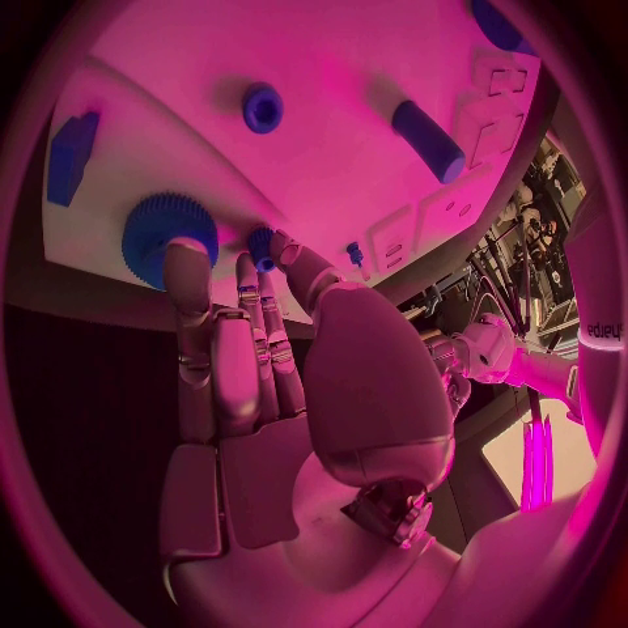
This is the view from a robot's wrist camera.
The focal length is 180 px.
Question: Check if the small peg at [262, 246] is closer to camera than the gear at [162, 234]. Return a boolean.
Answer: false

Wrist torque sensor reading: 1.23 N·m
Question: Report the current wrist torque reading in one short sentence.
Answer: The wrist torque reading is 1.23 N·m.

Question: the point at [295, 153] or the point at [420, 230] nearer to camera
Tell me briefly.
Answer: The point at [295, 153] is nearer the lens.

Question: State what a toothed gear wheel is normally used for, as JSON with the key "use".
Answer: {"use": "transmitting rotation and torque between moving parts"}

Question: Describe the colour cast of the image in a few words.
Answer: Strong pink-magenta tint

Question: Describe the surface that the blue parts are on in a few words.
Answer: A pale, smooth board or panel

